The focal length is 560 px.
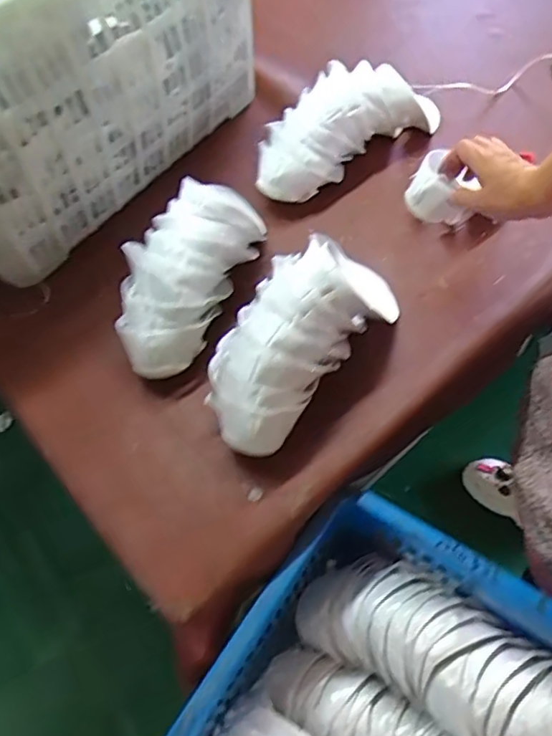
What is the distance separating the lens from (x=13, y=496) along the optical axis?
4.699 feet

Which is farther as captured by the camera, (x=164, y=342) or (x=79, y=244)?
(x=79, y=244)

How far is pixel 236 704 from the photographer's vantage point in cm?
67.0

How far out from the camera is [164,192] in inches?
38.83

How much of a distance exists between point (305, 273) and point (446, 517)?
885 millimetres

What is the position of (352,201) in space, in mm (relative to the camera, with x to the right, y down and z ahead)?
(119, -259, 884)

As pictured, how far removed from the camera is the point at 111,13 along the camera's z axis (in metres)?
0.719

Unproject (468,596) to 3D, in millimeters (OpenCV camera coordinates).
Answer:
(230, 274, 662)

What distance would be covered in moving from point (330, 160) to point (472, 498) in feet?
2.856

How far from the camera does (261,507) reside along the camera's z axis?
616mm

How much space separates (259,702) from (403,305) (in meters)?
0.523

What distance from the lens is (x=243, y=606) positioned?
596mm

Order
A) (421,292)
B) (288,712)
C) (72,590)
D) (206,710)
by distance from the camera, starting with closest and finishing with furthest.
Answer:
(206,710) < (288,712) < (421,292) < (72,590)

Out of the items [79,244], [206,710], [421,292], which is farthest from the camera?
[79,244]

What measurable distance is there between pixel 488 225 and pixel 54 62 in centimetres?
60.2

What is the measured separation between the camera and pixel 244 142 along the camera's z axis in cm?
107.2

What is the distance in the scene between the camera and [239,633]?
0.587 meters

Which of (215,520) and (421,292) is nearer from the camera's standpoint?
(215,520)

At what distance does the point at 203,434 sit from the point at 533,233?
533 mm

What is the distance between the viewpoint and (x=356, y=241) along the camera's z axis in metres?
0.834

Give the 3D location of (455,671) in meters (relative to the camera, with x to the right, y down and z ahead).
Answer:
(0.199, 0.336, 0.609)

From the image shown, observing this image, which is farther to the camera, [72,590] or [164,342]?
[72,590]

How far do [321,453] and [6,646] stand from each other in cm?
109.8
